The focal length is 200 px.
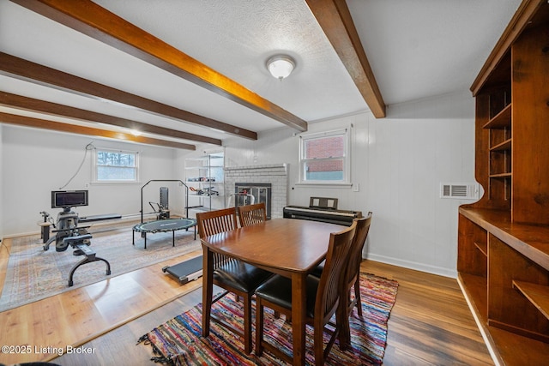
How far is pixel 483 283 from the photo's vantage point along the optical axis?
2.00 meters

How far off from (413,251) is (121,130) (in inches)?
245

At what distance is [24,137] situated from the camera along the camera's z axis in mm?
4512

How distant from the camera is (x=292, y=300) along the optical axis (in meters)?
1.16

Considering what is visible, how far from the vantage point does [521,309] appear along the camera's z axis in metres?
1.33

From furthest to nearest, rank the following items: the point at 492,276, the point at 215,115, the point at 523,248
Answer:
the point at 215,115
the point at 492,276
the point at 523,248

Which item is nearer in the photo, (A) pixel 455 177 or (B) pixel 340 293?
(B) pixel 340 293

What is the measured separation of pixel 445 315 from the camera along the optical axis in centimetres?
190

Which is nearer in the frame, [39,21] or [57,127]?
[39,21]

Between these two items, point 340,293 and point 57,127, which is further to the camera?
point 57,127

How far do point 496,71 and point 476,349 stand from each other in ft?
7.62

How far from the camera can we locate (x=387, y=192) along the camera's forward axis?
306cm

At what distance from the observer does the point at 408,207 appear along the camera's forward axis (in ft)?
9.50

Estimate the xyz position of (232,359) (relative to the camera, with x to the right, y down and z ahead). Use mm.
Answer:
(-301, 1252, 1446)

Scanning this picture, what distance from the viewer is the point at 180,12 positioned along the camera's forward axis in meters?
1.38

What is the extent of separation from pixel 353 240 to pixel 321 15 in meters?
1.44

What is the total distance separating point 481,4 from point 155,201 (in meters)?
7.79

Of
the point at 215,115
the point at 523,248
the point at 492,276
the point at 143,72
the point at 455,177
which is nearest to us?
the point at 523,248

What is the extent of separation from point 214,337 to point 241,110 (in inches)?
118

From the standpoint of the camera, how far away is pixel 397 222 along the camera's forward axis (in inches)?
118

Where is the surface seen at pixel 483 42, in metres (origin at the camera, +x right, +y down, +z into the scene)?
(1.69, -1.14, 1.65)

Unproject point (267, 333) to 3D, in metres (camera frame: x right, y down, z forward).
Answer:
(-0.06, 1.25, 1.69)

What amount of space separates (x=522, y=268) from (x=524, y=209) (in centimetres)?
39
